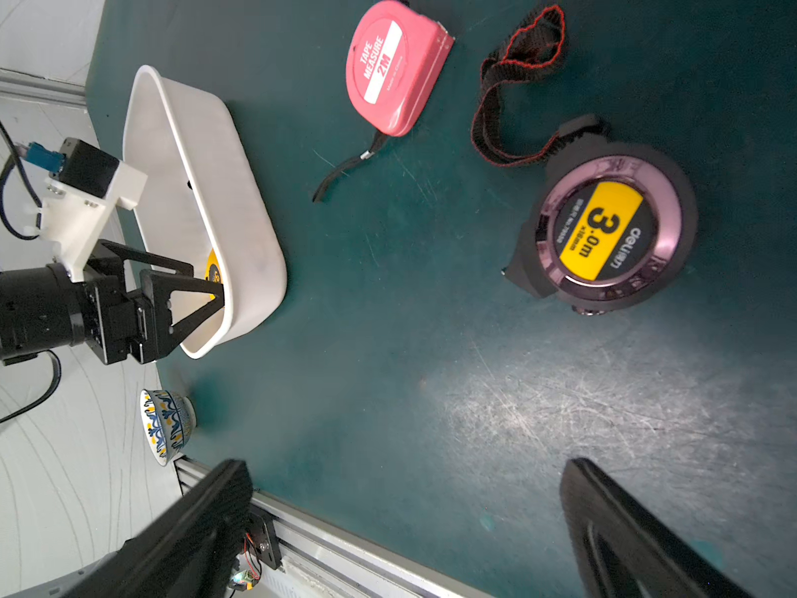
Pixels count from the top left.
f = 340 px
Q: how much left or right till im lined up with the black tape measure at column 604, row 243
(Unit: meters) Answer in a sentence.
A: The left-right offset of the black tape measure at column 604, row 243 with respect to the end effector is 0.075m to the right.
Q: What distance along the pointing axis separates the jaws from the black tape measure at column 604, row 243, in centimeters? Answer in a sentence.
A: Projected onto the approach axis, the distance from the fingertips to the black tape measure at column 604, row 243 comes to 6.0cm.
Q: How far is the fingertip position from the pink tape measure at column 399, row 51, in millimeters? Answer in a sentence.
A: From the fingertips, the distance to the pink tape measure at column 399, row 51 comes to 202mm.
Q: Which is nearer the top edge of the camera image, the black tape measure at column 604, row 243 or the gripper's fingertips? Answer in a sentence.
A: The black tape measure at column 604, row 243 is nearer the top of the camera image than the gripper's fingertips.
